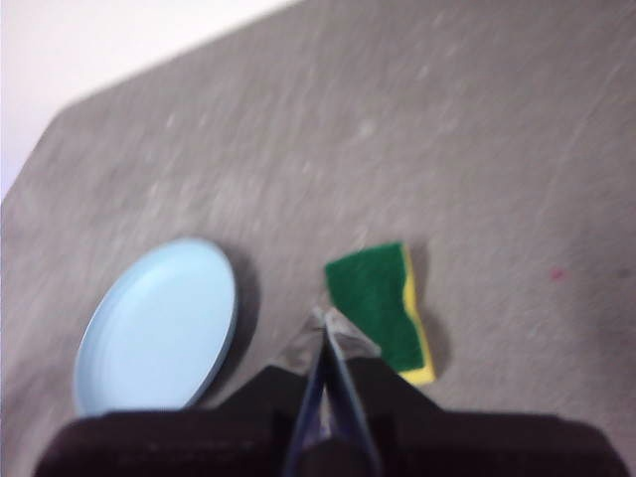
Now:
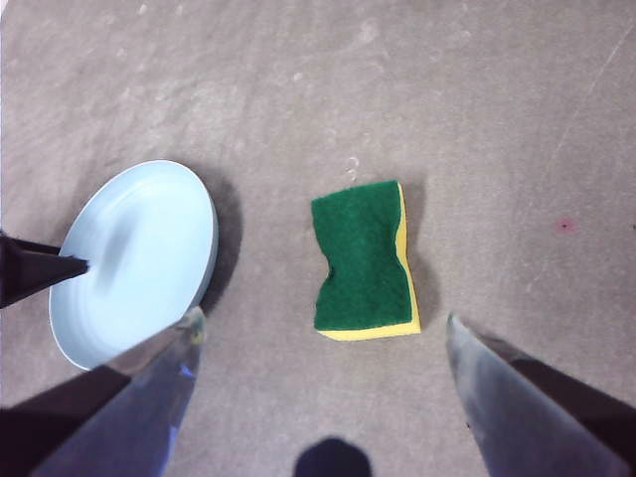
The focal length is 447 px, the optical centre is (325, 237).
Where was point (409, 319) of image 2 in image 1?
[422, 366]
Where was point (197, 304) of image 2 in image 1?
[216, 372]
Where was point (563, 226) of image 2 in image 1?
[556, 276]
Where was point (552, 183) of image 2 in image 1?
[540, 239]
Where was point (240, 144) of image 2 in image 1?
[258, 224]
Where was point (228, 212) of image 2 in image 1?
[246, 284]
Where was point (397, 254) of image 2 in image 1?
[407, 307]
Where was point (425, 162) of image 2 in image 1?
[426, 229]
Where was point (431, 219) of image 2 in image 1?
[436, 277]
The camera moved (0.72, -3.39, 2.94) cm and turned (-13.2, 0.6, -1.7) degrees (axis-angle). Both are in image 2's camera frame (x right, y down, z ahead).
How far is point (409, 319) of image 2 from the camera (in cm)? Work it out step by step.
Match in image 1: (422, 366)
Lens distortion: small
Corrected for the turn = (422, 366) rotated by (13.2, -0.6, 1.7) degrees = (411, 262)
Disparity in y = 262 - 319 = -57 px
Pixels from centre = 262 - 237 = 25 px
Depth = (focal length × move down - pixels from centre × move ahead) / disparity = (447 × (-3.39) - 25 × 2.94) / (-57) = (-1515.33 - 73.5) / (-57) = -1588.83 / (-57) = 27.9 cm
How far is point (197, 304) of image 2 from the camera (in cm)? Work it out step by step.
Match in image 1: (216, 372)
Lens distortion: small
Corrected for the turn = (216, 372) rotated by (13.2, -0.6, 1.7) degrees = (213, 262)
Disparity in y = 262 - 304 = -42 px
Pixels from centre = 262 - 237 = 25 px
Depth = (focal length × move down - pixels from centre × move ahead) / disparity = (447 × (-3.39) - 25 × 2.94) / (-42) = (-1515.33 - 73.5) / (-42) = -1588.83 / (-42) = 37.8 cm
